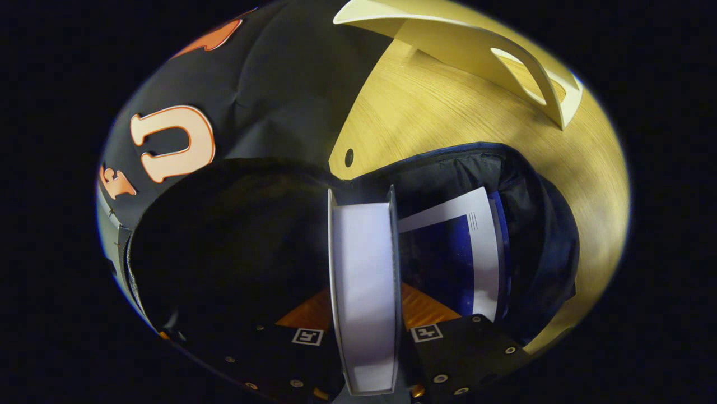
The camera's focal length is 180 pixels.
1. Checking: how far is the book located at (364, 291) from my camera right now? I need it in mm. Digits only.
95
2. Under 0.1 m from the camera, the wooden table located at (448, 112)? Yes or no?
No.
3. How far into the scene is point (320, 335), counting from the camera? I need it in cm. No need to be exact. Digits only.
6
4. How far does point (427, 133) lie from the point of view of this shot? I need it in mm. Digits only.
228
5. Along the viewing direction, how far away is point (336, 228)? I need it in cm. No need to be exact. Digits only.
11
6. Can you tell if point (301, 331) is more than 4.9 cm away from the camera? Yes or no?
Yes.
